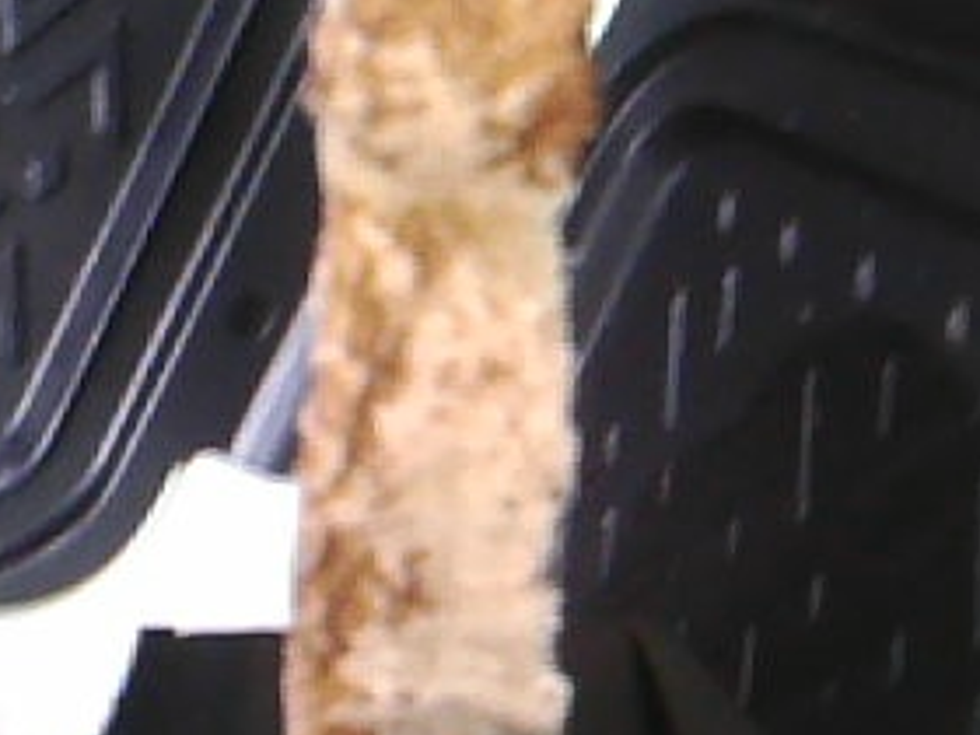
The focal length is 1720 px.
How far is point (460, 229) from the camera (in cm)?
9.1
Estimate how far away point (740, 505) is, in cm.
20.3
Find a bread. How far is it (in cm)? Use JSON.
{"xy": [449, 85], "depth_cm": 8.9}
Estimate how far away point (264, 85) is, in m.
0.24
